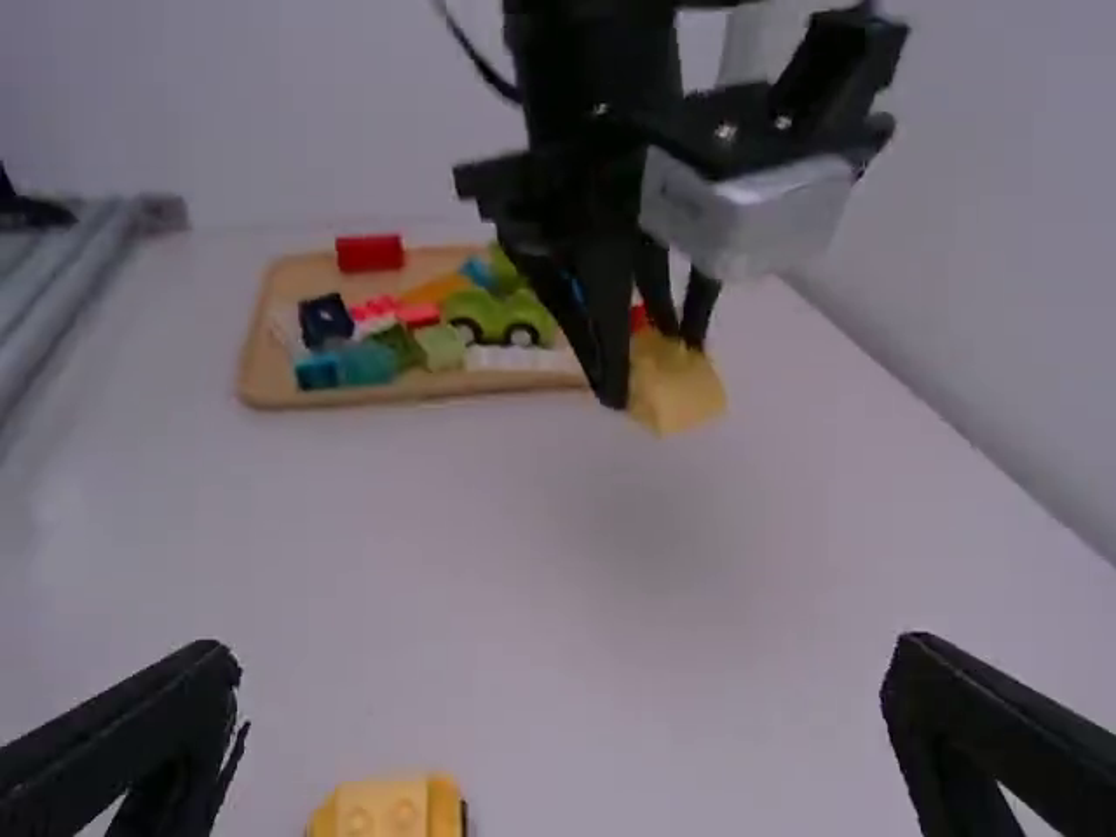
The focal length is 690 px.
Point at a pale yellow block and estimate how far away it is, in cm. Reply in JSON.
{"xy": [675, 396], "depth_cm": 26.5}
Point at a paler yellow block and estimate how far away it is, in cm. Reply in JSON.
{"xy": [396, 806], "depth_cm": 24.4}
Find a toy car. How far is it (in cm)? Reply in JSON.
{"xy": [513, 321], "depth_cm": 56.7}
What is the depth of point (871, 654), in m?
0.350
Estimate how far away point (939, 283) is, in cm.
55.1
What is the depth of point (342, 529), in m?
0.404
